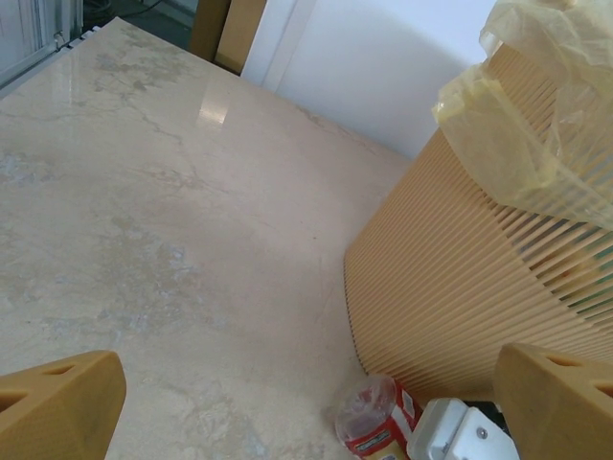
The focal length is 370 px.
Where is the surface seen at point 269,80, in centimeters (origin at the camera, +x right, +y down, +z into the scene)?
(-5.5, -24.2, 61.4)

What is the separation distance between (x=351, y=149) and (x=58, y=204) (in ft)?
1.341

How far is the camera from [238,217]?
41.3 cm

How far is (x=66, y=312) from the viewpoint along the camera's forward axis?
28.3cm

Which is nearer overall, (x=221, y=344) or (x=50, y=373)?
(x=50, y=373)

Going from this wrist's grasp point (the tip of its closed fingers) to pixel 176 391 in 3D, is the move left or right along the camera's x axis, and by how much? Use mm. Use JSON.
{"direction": "left", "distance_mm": 97}

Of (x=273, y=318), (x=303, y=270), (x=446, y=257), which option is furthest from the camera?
(x=303, y=270)

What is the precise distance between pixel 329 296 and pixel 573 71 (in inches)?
11.28

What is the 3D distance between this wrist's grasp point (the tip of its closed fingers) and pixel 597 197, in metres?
0.172

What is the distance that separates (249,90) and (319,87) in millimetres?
117

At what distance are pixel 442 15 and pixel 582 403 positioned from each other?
570mm

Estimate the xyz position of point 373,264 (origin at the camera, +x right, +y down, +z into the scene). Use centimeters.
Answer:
(7.0, 3.6, 37.0)

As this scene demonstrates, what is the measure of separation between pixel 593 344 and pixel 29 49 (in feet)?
2.088

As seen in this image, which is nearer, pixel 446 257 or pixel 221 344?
pixel 446 257

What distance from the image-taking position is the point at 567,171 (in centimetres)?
18.9

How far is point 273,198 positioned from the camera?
17.80 inches

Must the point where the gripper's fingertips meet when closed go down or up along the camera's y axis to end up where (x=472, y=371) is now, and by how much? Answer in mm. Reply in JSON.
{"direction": "down", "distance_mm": 76}

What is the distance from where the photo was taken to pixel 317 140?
22.41 inches

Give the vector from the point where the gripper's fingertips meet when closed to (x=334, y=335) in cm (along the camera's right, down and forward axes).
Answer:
(3.1, 7.4, 27.9)

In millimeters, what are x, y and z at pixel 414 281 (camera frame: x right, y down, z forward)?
(92, 44, 309)

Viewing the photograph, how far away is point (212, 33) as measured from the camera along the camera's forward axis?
63.8 centimetres

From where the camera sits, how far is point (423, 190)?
0.309 m

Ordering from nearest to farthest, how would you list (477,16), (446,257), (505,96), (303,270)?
(505,96) < (446,257) < (303,270) < (477,16)

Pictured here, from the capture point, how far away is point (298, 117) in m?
0.586

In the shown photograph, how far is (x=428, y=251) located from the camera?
0.967ft

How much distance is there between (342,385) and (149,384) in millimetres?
167
